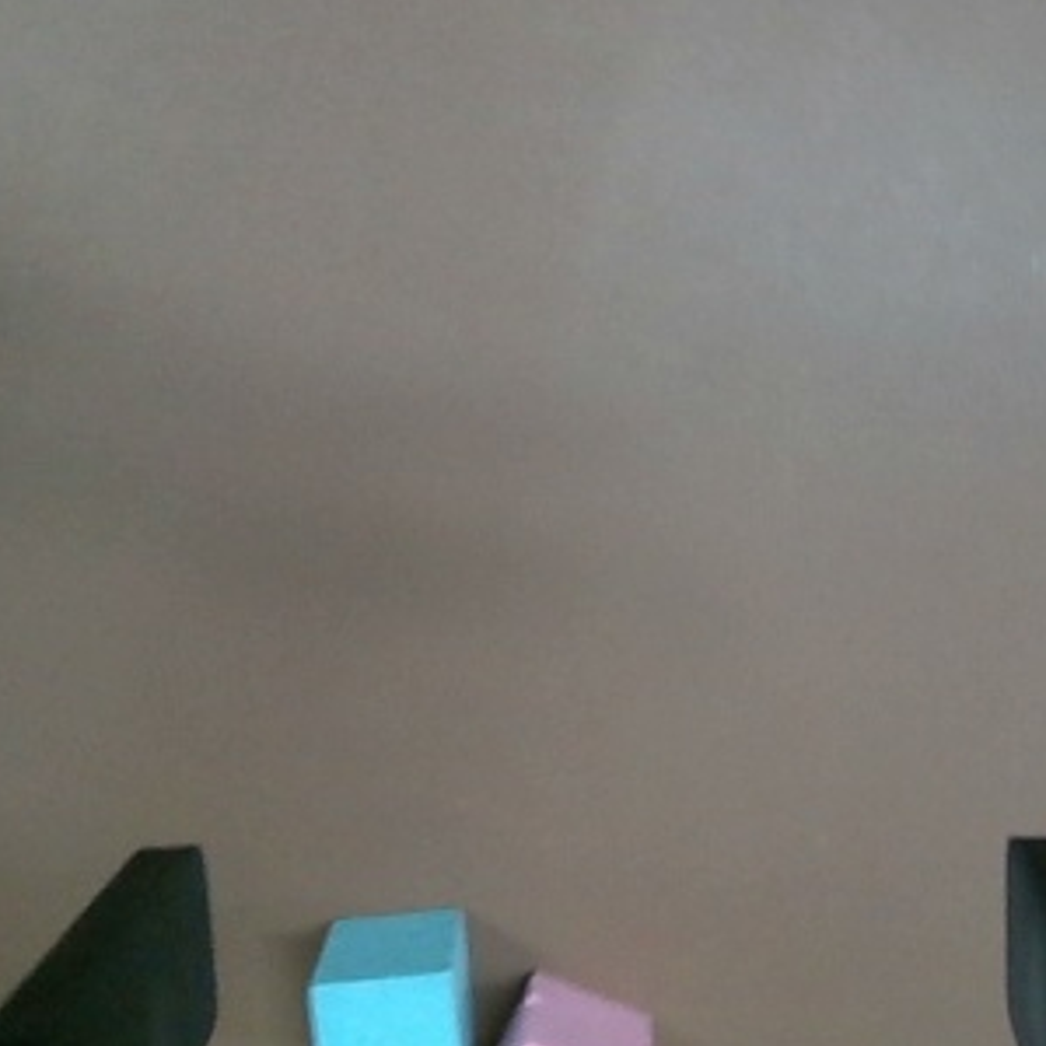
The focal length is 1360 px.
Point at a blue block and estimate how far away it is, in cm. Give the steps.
Location: (393, 991)
Endpoints: (314, 1022), (471, 1007)
Size in the image = √((471 - 314)² + (1022 - 1007)²) = 158 px
Physical size ≈ 6.5 cm
Depth = focal length · physical size / size in the image = 1360 · 6.5 / 158 = 55.9 cm
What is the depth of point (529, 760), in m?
0.616
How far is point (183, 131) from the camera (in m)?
0.585
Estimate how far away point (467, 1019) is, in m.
0.601
